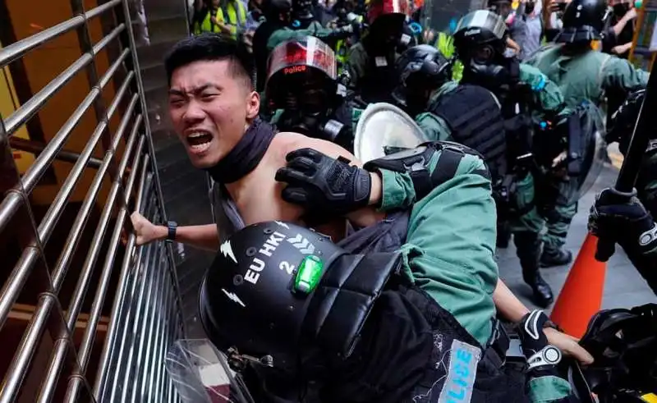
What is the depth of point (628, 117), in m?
2.541
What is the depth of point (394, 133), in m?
2.447
